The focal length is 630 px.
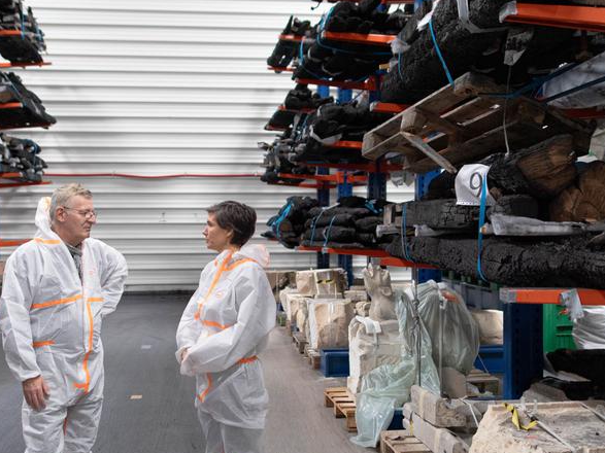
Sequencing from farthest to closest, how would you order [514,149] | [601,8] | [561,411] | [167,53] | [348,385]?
[167,53], [348,385], [514,149], [561,411], [601,8]

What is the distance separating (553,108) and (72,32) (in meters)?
11.5

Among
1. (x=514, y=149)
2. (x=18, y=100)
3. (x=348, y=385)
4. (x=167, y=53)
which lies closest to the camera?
(x=514, y=149)

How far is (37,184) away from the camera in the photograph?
41.1 ft

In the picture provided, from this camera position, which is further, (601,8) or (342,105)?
(342,105)

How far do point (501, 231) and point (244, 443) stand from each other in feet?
5.31

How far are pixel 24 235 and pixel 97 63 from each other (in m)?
3.85

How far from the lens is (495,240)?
2.94m

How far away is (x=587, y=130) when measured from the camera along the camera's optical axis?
3397 mm

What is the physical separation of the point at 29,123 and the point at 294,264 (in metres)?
5.86

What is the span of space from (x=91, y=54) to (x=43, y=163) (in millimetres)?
2616

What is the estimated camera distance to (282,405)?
6.01 meters

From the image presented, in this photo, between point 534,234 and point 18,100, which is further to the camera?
point 18,100

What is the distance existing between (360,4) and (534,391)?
3.94 meters

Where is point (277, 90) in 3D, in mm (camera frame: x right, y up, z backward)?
(-526, 2895, -13386)

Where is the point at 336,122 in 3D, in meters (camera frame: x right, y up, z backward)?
(0.34, 1.06, -6.41)

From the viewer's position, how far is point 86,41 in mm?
12786

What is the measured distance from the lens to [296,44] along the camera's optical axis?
10.7 m

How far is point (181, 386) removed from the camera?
6.55 meters

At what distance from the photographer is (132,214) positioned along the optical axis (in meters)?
13.0

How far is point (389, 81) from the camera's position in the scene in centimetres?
430

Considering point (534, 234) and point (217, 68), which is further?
point (217, 68)

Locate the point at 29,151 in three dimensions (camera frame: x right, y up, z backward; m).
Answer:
(-4.76, 1.30, -10.95)
